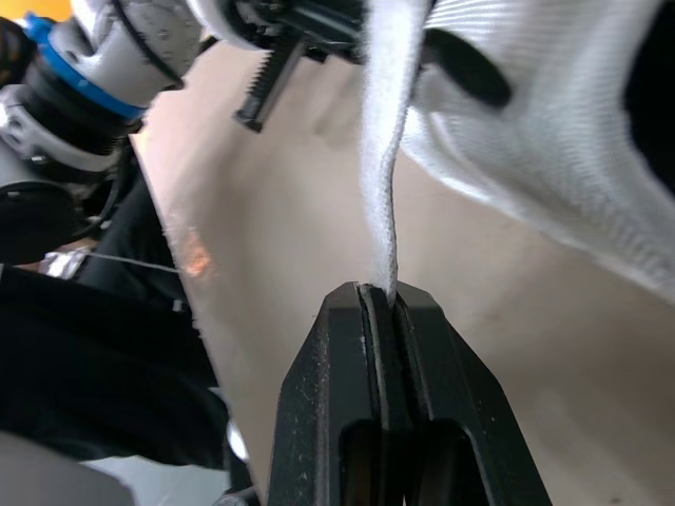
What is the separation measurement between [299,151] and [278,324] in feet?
0.318

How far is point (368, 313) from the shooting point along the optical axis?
0.074 metres

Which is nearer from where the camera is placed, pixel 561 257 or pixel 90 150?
pixel 561 257

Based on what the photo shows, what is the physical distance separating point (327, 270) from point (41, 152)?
6.99 inches

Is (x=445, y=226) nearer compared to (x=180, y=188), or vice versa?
(x=445, y=226)

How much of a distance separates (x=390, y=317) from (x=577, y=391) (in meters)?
0.057

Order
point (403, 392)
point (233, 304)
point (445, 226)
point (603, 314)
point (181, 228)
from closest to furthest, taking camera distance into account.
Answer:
point (403, 392) → point (603, 314) → point (445, 226) → point (233, 304) → point (181, 228)

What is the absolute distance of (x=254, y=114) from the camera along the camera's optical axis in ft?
0.602

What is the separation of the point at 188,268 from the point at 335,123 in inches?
5.41

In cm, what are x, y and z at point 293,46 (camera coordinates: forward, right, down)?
(18.0, -1.9, -9.1)

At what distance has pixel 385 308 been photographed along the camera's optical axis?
77 mm

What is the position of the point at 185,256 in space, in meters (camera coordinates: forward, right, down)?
(0.283, -0.104, 0.000)

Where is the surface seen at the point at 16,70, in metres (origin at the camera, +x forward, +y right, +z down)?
(0.222, -0.173, -0.100)

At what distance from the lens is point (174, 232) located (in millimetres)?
310

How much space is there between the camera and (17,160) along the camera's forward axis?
226 mm

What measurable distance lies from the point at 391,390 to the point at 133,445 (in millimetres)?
856

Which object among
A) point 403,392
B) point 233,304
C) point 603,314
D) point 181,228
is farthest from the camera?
point 181,228

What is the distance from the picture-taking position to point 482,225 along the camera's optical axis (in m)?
0.134

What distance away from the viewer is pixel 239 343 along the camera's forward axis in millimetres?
203

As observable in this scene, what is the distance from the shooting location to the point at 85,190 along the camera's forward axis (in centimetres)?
25.8

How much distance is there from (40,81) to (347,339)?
9.39 inches

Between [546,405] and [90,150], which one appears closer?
[546,405]

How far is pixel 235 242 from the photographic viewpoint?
9.41 inches
